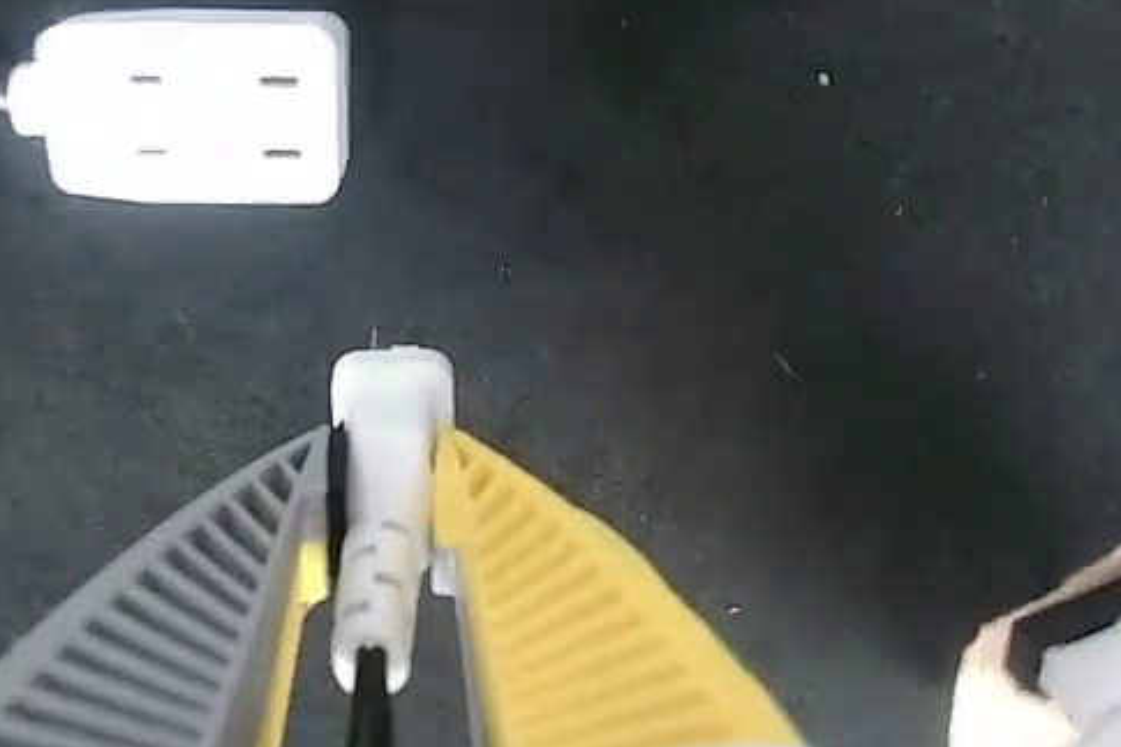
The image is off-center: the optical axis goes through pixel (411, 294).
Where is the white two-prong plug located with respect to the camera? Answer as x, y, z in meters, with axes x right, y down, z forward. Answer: (-0.003, 0.024, 0.121)
